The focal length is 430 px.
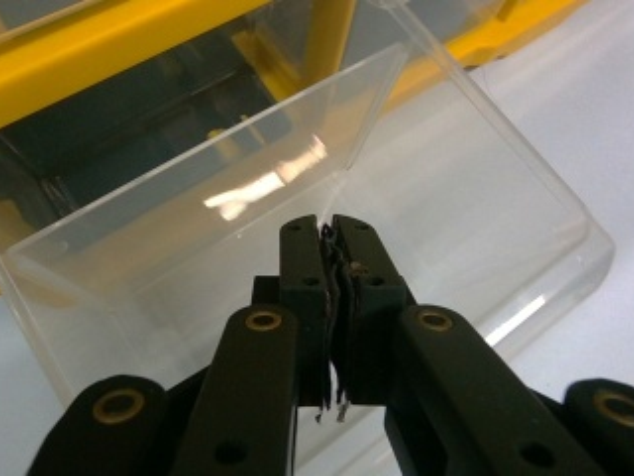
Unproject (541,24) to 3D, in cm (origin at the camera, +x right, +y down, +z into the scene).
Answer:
(12.4, -11.8, 24.7)

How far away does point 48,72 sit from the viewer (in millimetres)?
82

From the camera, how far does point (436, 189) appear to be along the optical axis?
0.727 feet

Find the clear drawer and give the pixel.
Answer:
(500,211)

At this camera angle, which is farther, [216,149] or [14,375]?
[14,375]

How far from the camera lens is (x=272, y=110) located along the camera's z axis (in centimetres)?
10.8

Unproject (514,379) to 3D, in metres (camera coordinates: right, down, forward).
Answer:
(0.028, 0.020, 0.063)

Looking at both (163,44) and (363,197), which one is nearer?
(163,44)

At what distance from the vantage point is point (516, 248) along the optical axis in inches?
8.57

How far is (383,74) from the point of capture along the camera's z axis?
0.415 ft

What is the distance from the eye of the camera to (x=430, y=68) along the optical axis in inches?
4.71

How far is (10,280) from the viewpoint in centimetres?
8.2

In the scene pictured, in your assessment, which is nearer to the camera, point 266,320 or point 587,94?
point 266,320

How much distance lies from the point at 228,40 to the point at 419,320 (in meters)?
0.17

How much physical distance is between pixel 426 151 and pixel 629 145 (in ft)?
0.38

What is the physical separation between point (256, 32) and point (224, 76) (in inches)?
1.05

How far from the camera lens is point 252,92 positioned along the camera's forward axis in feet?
0.68

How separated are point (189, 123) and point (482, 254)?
15.4 cm
